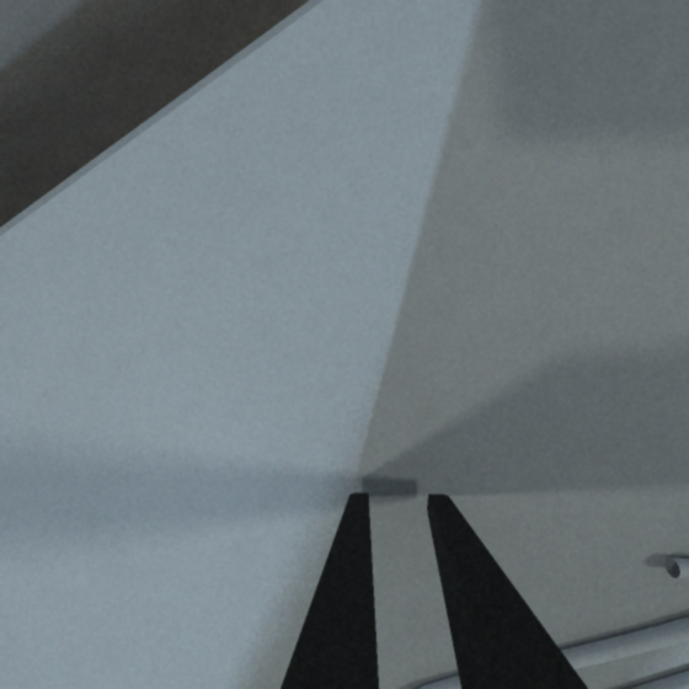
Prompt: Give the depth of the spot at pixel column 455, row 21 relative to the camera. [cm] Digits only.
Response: 6.4

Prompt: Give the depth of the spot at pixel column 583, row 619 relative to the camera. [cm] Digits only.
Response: 10.9

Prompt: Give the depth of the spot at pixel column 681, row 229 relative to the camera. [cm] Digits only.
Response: 7.5

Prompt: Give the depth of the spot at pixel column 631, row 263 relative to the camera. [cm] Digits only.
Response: 7.7

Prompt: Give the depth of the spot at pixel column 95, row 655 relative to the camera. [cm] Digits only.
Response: 11.3

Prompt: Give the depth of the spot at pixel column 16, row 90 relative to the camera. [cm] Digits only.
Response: 31.3

